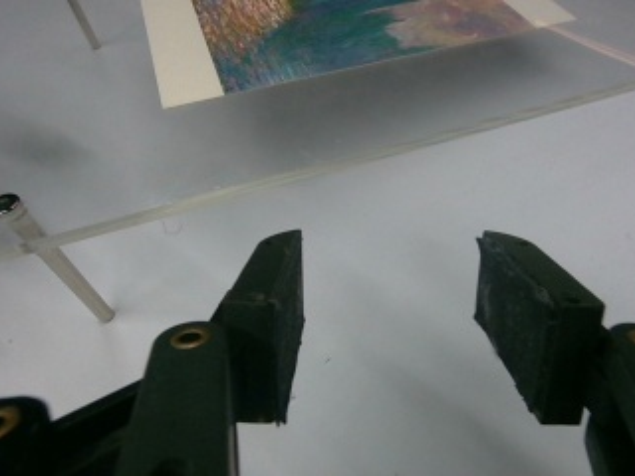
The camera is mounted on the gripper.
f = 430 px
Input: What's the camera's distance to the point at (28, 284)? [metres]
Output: roughly 0.207 m
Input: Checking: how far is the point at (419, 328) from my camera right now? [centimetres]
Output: roughly 15.3 cm
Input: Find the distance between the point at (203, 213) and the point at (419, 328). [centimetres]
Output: roughly 11.4 cm
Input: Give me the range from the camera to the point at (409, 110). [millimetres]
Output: roughly 217 mm
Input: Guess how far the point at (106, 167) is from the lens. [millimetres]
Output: roughly 242 mm
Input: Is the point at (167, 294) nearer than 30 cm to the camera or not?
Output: yes
